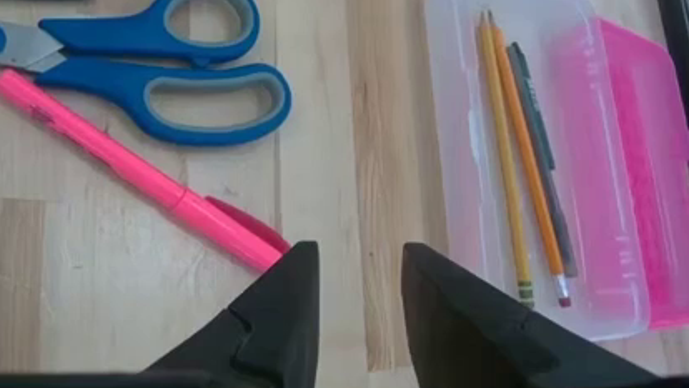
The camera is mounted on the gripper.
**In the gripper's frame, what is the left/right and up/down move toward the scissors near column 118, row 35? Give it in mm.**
left: 84 mm, up: 31 mm

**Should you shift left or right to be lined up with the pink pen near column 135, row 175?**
left

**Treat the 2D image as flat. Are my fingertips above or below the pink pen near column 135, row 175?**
below

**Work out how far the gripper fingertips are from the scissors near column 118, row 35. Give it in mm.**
~145 mm

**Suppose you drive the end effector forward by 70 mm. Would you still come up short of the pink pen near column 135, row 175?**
yes

